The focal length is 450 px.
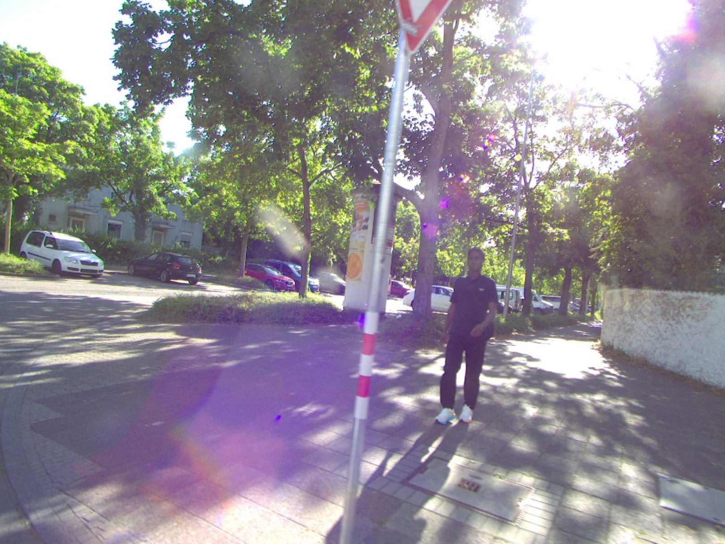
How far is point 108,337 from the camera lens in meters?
7.58

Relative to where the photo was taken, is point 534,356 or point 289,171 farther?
point 289,171

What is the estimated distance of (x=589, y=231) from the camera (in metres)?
24.1

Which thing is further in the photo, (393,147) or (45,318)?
(45,318)

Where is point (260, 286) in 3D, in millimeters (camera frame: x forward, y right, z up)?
(26377, -5927, -832)

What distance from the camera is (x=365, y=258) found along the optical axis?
13760 millimetres

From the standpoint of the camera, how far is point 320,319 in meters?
11.4

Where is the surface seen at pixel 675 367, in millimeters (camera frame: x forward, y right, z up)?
(8254, 5986, -1764)

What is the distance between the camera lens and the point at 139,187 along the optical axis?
25.8 meters

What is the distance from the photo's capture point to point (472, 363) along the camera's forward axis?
14.6ft

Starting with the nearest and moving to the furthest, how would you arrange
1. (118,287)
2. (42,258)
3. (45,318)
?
(45,318) → (118,287) → (42,258)

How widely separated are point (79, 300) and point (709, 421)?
1277 cm

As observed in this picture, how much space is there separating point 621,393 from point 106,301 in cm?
1179

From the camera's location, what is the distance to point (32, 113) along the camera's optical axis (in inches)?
699

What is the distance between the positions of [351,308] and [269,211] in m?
15.1

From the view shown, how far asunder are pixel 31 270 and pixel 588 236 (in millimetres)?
25461

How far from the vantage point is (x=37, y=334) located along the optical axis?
7.16 metres

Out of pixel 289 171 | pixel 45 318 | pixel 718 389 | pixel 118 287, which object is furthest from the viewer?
pixel 118 287

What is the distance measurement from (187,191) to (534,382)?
2794 cm

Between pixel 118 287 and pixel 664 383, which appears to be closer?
pixel 664 383

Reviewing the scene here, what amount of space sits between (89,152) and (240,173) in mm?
19653

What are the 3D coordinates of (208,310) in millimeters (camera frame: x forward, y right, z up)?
(9848, -3327, -817)

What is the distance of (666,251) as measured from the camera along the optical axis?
8710 mm
